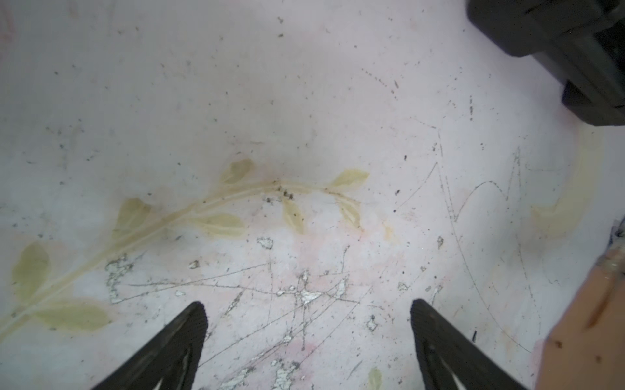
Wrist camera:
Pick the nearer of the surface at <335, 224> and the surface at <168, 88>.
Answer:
surface at <168, 88>
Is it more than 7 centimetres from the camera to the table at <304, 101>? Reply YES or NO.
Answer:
YES
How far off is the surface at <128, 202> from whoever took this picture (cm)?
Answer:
11.1
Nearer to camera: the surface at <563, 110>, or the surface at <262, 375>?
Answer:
surface at <262, 375>
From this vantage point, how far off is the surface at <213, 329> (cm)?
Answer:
13.3
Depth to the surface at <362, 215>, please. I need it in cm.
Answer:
16.0
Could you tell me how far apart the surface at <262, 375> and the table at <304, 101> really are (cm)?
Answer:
17.2
